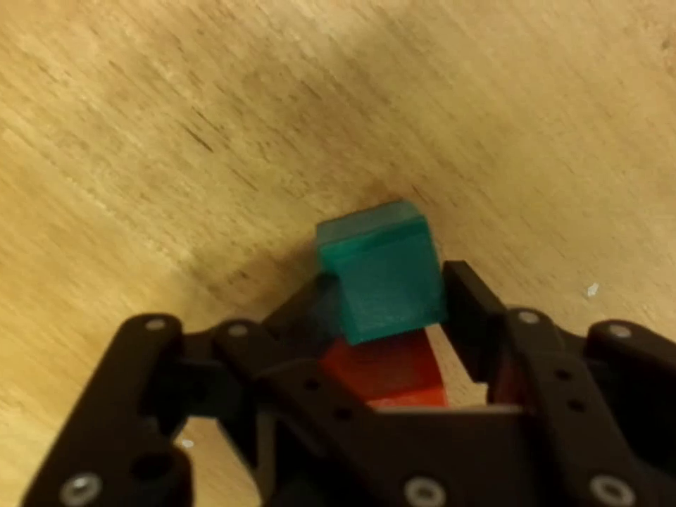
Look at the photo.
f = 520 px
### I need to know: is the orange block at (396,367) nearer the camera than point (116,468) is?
Nope.

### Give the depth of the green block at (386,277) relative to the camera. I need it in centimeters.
It's roughly 15.8cm from the lens.

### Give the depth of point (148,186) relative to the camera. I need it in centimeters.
Looks like 17.0cm.

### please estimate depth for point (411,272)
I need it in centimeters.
That's 15.7cm.

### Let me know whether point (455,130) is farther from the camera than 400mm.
Nope.

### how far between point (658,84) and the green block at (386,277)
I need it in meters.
Looks like 0.108m.

